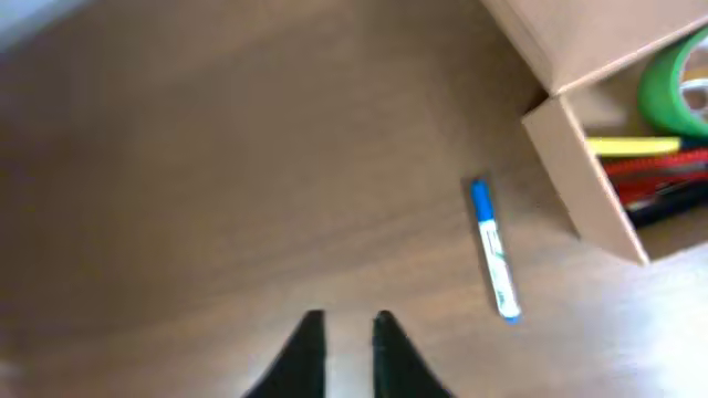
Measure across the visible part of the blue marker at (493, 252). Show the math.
Physical size ~ 14.2 cm
Edges: (475, 182), (512, 323)
Size in pixels = sqrt((512 - 475)**2 + (323 - 182)**2) = 146 px
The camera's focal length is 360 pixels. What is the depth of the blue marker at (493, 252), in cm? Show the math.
Depth = focal length * physical size / size in pixels = 360 * 14.2 / 146 = 35.0 cm
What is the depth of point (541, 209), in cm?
34.7
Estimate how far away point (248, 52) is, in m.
0.403
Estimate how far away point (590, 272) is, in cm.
34.1
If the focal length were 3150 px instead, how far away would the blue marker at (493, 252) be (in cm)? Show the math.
Depth = focal length * physical size / size in pixels = 3150 * 14.2 / 146 = 306.4 cm
